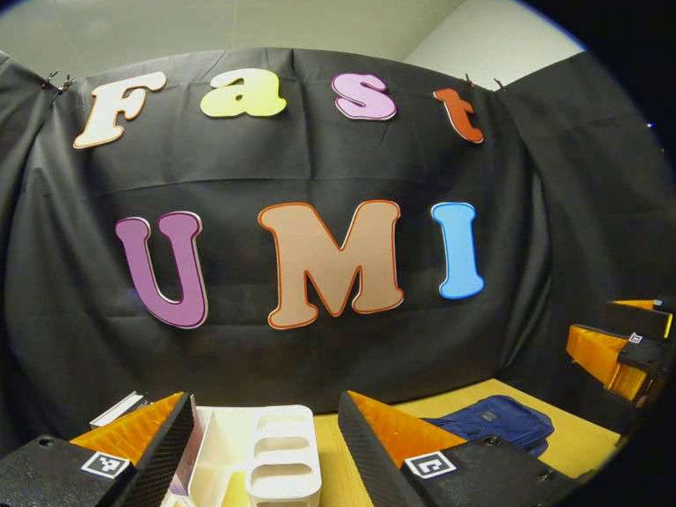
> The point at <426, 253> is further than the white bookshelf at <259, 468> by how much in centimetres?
46.6 cm.
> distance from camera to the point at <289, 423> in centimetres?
39.4 cm.
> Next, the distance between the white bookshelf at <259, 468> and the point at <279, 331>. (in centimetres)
38.9 cm.
